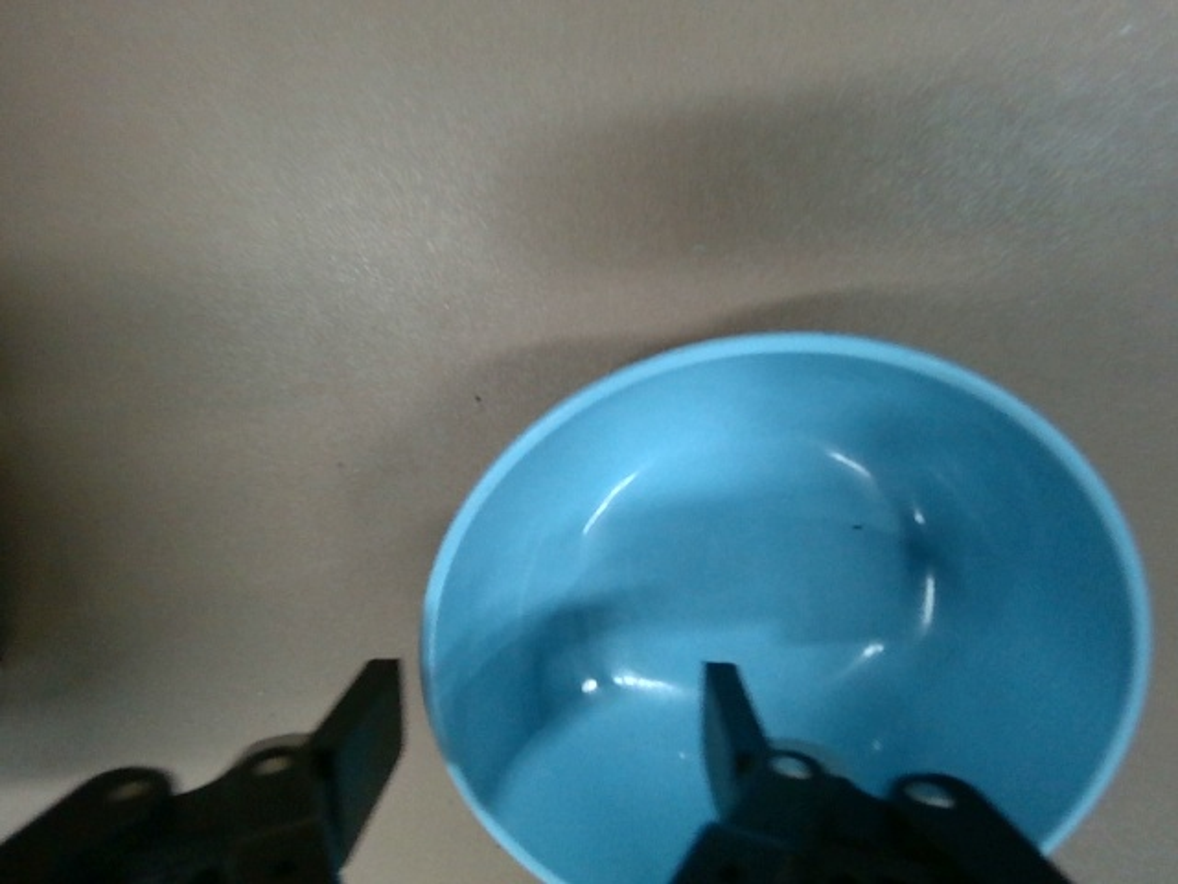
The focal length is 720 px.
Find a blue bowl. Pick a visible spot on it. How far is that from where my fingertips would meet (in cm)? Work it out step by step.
Where the fingertips would meet: pixel (550, 719), depth ~ 16.4 cm
Blue bowl: pixel (829, 514), depth ~ 17.1 cm
Ahead = object depth - fingertip depth = 17.1 - 16.4 = 0.7 cm
Right of the fingertips ~ 6.7 cm
Down from the fingertips ~ -4.7 cm
Total distance = sqrt(ahead**2 + right**2 + down**2) = sqrt(0.7**2 + 6.7**2 + (-4.7)**2) = 8.2 cm
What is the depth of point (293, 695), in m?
0.205
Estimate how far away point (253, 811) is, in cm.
10.2
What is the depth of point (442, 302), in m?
0.168
